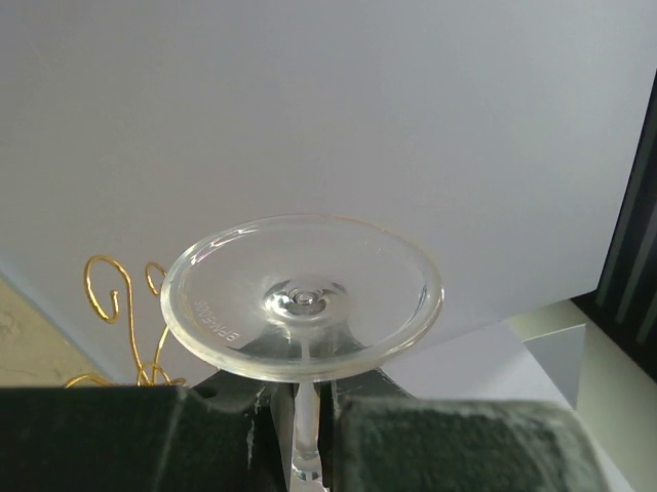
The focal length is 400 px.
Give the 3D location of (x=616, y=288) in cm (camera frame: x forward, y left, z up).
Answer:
(213.6, -153.1, -21.1)

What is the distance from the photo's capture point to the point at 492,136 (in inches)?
29.55

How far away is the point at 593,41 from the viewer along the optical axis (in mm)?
690

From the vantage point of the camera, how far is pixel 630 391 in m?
1.982

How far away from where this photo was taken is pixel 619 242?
6.669ft

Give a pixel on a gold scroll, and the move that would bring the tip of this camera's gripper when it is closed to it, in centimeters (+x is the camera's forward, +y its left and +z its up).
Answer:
[111,297], offset (57.8, 39.9, -6.3)

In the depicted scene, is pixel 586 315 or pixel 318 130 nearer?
pixel 318 130

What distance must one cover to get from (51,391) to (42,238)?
0.767 meters

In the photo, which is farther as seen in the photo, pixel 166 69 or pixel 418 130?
pixel 418 130

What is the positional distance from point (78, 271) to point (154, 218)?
0.563ft

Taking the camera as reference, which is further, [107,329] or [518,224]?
[518,224]

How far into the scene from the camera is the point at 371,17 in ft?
1.923

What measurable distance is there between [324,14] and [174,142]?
29.5cm

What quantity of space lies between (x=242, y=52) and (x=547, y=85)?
54.0cm

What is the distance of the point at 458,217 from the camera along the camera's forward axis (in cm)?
84.2

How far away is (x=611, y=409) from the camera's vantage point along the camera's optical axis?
1933 mm

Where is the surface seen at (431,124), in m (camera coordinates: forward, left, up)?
(0.706, -0.174, 0.222)

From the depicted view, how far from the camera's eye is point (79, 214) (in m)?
0.642
